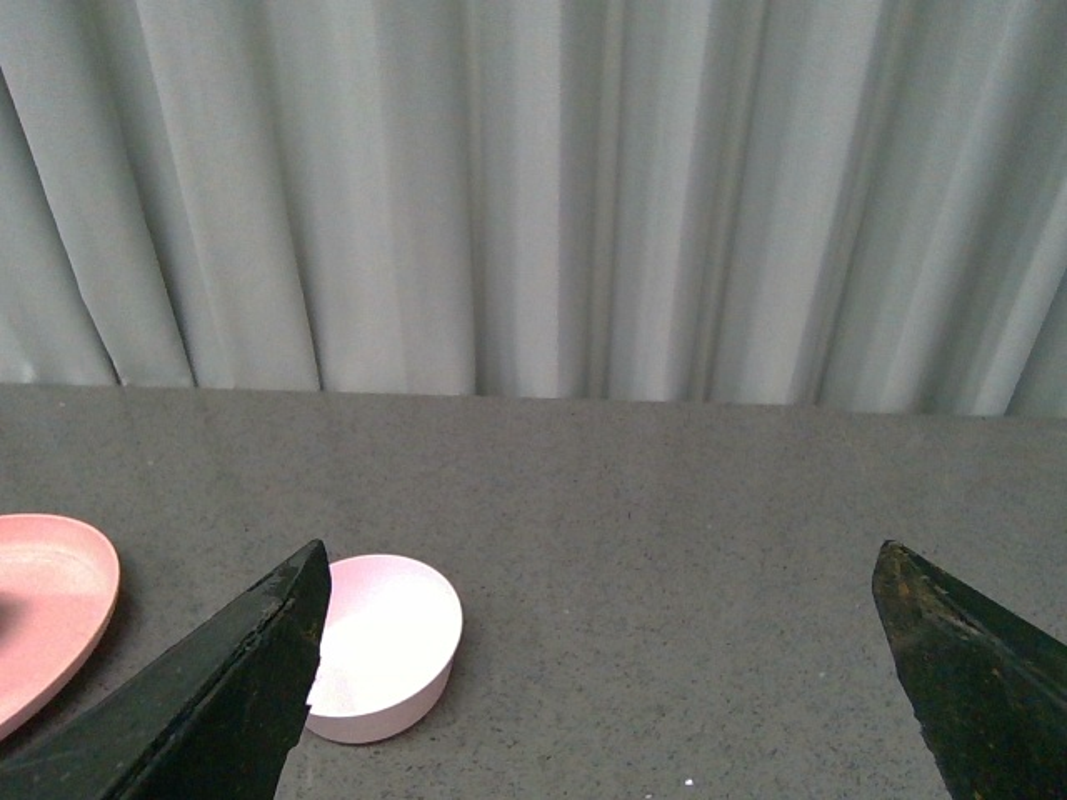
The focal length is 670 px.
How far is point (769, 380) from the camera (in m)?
0.740
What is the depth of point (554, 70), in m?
0.574
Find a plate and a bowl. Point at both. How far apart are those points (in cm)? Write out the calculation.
Plate: pixel (57, 562), depth ≈ 50.4 cm
Bowl: pixel (394, 615), depth ≈ 45.9 cm
Offset in the image plane ≈ 26.9 cm
Depth offset = 50.4 - 45.9 = 4.5 cm
Distance = √(offset in the image plane² + depth offset²) = √(26.9² + 4.5²) = 27.3 cm
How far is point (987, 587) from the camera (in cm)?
49.7
